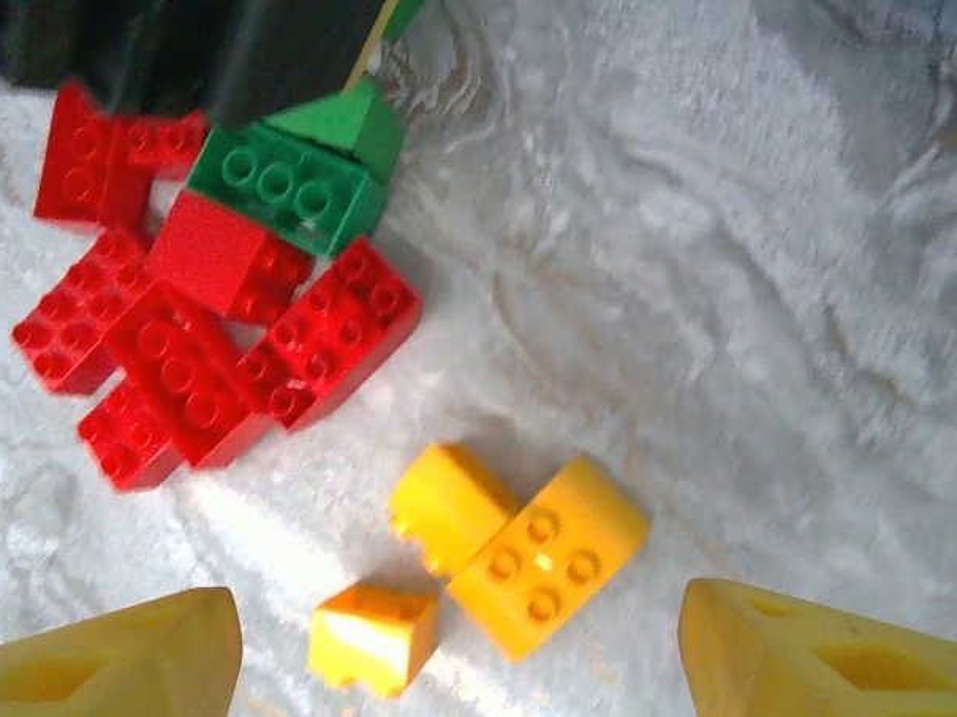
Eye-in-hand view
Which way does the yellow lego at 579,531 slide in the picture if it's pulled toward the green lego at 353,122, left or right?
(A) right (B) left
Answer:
B
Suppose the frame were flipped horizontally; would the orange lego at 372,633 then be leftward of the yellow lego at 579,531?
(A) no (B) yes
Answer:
A
